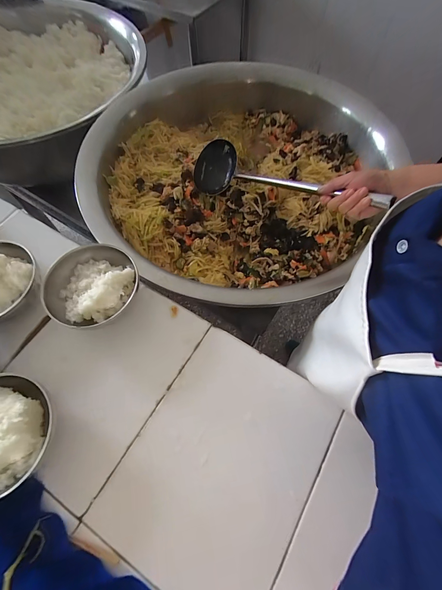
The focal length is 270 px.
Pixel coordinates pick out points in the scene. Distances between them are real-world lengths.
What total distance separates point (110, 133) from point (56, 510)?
81.4 cm

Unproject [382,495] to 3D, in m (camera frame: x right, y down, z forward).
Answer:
(0.118, 0.145, 0.197)

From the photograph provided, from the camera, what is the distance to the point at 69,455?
1.306 feet

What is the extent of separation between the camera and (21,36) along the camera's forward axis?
3.196ft

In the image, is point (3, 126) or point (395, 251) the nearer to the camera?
point (395, 251)

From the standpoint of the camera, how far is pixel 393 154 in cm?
64.4

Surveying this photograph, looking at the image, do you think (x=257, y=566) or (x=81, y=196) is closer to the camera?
(x=257, y=566)

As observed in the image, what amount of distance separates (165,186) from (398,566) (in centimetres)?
72.6

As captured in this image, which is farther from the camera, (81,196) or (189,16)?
(189,16)

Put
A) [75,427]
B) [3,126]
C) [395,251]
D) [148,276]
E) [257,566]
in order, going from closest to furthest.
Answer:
[395,251] < [257,566] < [75,427] < [148,276] < [3,126]

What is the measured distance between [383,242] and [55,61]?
121.2 centimetres

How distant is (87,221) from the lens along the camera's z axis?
1.858ft

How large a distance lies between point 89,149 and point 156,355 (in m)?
0.58

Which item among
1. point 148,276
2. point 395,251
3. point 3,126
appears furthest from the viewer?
point 3,126

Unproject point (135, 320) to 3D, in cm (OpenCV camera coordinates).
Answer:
(-15.5, 4.7, 49.1)

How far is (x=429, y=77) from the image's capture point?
5.066 feet

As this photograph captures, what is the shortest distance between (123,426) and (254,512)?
222 mm

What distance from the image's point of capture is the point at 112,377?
45.0 cm

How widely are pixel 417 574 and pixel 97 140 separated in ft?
2.96

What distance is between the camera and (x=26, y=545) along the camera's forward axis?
337mm

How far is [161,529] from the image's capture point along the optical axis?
36.2cm

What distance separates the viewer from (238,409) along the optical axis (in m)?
0.43

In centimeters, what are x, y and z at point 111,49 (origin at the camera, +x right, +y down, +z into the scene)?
(-40.5, -90.2, 99.8)
